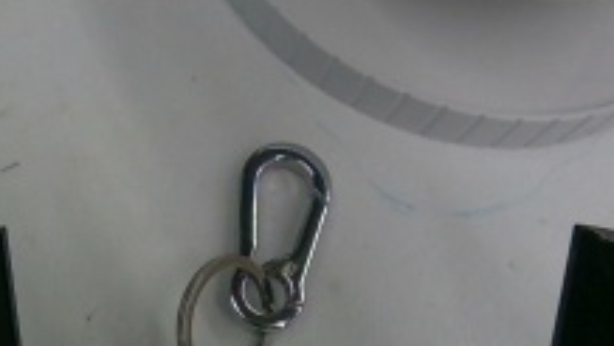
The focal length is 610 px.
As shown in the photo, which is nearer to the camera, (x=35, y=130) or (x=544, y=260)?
(x=35, y=130)

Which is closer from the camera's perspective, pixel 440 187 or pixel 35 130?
pixel 35 130

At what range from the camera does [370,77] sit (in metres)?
0.162

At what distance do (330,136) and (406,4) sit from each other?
1.59 inches

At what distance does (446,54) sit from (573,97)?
0.118 feet

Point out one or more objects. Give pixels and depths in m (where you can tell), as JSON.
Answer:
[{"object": "key ring", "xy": [226, 322]}, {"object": "small metal carabiner clip", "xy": [280, 232], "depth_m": 0.154}]

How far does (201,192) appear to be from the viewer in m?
0.153

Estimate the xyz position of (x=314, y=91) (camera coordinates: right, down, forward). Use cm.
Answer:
(0.1, -2.2, 17.1)

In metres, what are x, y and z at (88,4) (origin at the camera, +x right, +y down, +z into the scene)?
(-0.059, -0.046, 0.164)

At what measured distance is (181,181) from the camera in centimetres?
15.2

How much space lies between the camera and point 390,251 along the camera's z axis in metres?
0.160

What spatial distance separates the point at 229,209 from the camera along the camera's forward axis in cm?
15.3

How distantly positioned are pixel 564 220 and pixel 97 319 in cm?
12.6

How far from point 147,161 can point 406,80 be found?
0.227ft

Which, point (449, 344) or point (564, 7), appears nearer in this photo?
point (449, 344)

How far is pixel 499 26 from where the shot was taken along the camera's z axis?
177mm

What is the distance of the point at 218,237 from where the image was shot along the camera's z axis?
15.0 centimetres

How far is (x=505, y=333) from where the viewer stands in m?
0.160
